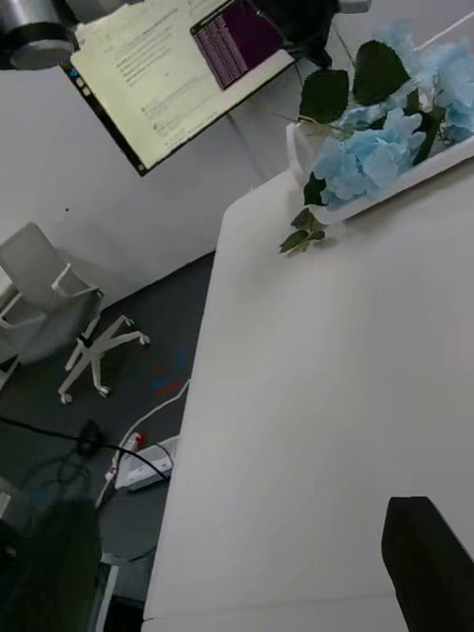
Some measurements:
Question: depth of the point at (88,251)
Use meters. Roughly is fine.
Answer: 3.01 meters

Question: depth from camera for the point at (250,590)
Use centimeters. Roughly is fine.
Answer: 32 centimeters

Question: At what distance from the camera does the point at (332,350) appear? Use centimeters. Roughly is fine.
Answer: 45 centimeters

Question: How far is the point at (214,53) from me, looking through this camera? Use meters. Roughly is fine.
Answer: 1.71 meters

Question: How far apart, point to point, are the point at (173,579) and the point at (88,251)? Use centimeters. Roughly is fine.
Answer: 295 centimeters

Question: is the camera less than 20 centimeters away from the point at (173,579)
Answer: No

